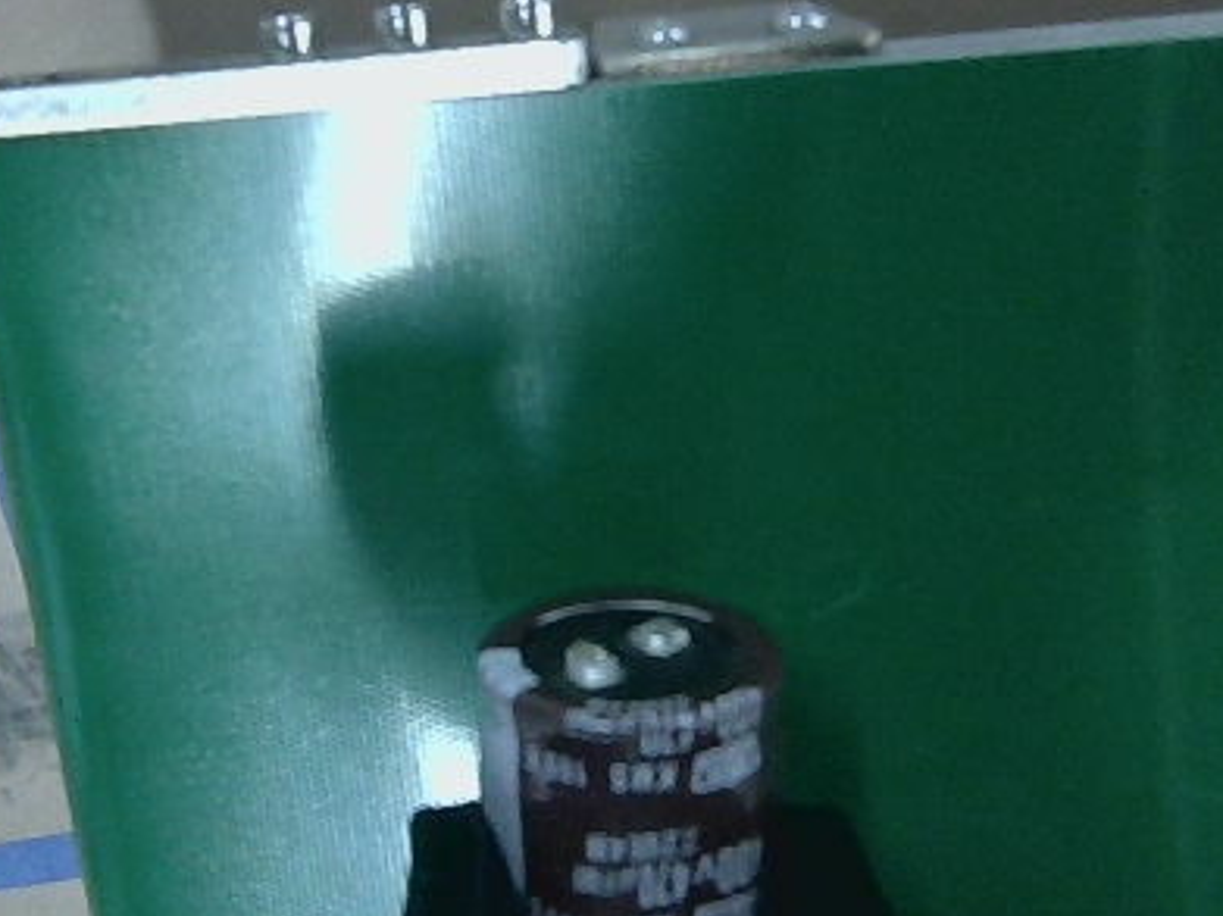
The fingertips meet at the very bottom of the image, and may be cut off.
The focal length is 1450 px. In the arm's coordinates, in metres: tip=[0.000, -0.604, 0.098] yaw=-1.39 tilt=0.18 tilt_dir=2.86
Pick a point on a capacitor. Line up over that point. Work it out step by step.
Capacitor: pixel (627, 701)
Spot straight below the gripper: (627, 896)
Gap right in the picture ≈ 0.000 m
Gap up in the picture ≈ 0.033 m
Picture right, in the arm's axes = (cos(yaw), sin(yaw)) = (cos(-1.39), sin(-1.39)) = (0.180, -0.984)
Picture up, in the arm's axes = (-sin(yaw), cos(yaw)) = (0.984, 0.180)
Move = gap right × picture right + gap up × picture up = 0.000 × (0.180, -0.984) + 0.033 × (0.984, 0.180) = (0.032, 0.006) m
Target = tip + move = (0.000, -0.604) + (0.032, 0.006) = (0.032, -0.598) m
Length of the move = √(0.032² + 0.006²) = 0.033 m
Lined up to begin with (within 0.02 m)? 0.033 ≥ 0.02, so no
